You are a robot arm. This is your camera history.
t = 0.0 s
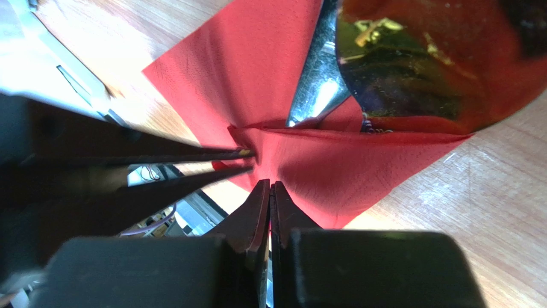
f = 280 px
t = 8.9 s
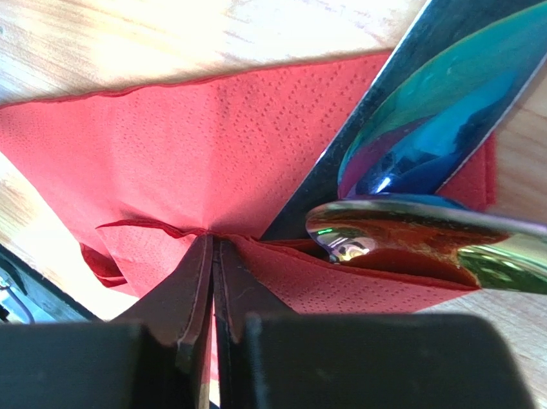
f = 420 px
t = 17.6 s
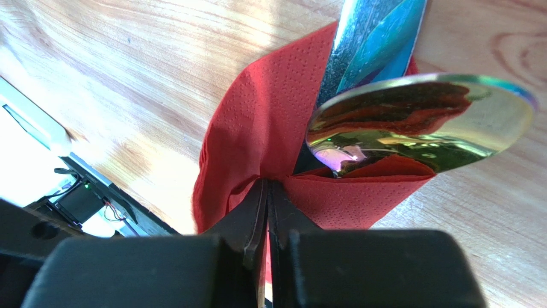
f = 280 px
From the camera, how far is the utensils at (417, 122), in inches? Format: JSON {"answer_in": 3.0}
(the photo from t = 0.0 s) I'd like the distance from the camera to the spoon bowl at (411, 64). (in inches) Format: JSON {"answer_in": 2.7}
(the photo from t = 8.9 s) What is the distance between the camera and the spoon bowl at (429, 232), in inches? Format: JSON {"answer_in": 3.6}
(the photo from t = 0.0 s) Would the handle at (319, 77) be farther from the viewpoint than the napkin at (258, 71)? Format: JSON {"answer": false}
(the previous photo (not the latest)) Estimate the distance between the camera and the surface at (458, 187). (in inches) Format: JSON {"answer_in": 3.3}
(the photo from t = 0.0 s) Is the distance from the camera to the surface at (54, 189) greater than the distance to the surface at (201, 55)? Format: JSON {"answer": false}
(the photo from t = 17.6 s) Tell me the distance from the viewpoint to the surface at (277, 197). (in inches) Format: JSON {"answer_in": 4.5}
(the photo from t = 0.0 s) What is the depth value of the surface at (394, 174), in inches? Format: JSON {"answer_in": 4.0}
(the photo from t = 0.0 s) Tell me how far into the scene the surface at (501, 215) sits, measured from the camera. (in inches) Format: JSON {"answer_in": 3.4}
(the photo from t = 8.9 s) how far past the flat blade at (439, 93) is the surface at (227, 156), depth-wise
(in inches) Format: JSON {"answer_in": 1.5}
